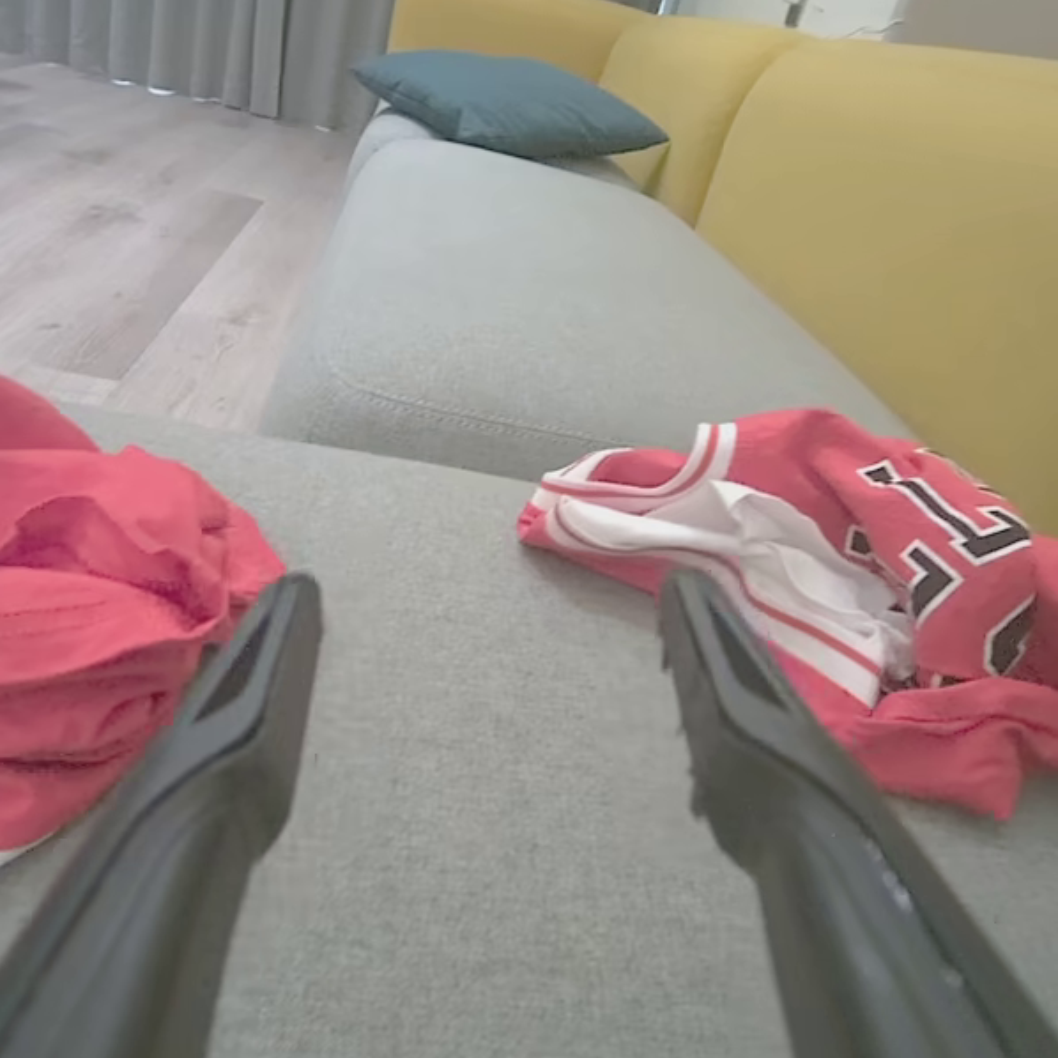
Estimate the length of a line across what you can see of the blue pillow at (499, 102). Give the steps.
Physical span ≈ 63.1 cm
Edge pixels: (354, 73), (666, 135)
Apparent span = √((666 − 354)² + (135 − 73)²) = 318 px
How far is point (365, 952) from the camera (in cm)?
20.4
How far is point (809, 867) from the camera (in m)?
0.07
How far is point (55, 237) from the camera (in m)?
1.64
